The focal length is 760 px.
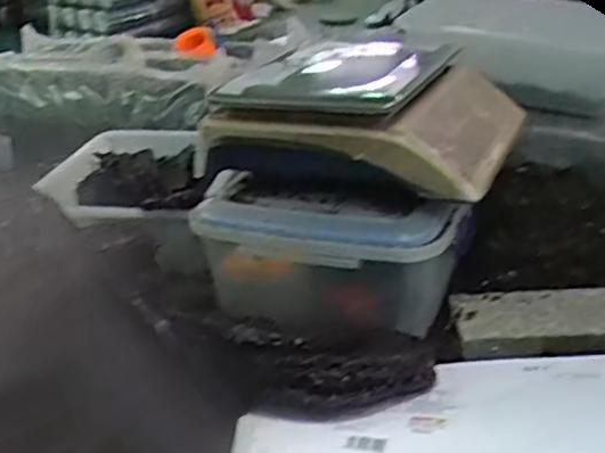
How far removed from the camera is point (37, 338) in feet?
2.078

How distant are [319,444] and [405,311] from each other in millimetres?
236

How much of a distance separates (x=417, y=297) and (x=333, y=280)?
0.095 m

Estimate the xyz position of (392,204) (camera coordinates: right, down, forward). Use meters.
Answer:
(0.100, -0.025, 0.846)

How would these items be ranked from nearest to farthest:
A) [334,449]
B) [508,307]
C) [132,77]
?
1. [334,449]
2. [508,307]
3. [132,77]

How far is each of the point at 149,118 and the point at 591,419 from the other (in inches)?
37.76

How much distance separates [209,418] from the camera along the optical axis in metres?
0.642

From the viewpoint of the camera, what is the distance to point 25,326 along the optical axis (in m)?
0.638

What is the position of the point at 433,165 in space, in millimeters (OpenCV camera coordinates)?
(140, -65, 808)

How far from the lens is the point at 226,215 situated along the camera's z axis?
894mm

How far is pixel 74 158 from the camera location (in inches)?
46.48

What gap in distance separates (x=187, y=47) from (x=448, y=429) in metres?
1.261

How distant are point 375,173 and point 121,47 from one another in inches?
39.25

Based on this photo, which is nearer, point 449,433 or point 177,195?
point 449,433

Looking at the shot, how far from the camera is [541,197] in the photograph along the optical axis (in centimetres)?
101.2

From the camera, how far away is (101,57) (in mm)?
1634

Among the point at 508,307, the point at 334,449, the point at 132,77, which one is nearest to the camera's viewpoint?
the point at 334,449

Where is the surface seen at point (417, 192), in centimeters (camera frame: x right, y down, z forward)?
(12.8, -3.7, 84.4)

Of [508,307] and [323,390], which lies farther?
[508,307]

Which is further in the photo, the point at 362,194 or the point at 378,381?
the point at 362,194

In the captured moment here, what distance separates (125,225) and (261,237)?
0.202m

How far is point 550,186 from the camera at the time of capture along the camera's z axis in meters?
1.124

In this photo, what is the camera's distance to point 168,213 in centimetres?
94.1
